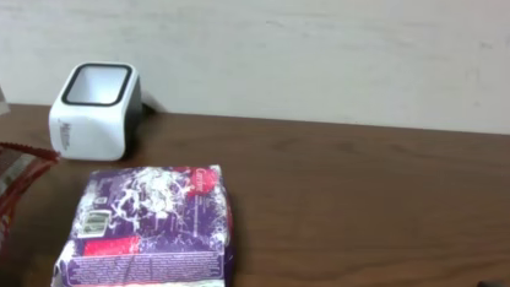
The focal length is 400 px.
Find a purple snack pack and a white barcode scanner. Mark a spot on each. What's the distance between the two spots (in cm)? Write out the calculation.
Purple snack pack: at (147, 254), depth ≈ 27.0 cm
White barcode scanner: at (96, 109), depth ≈ 45.4 cm
Offset in the image plane ≈ 17.3 cm
Depth offset = 45.4 - 27.0 = 18.4 cm
Straight-line distance = sqrt(offset in the image plane^2 + depth offset^2) = sqrt(17.3^2 + 18.4^2) = 25.3 cm
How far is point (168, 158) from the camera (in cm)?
49.1
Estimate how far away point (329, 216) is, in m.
0.404
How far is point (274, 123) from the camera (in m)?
0.596
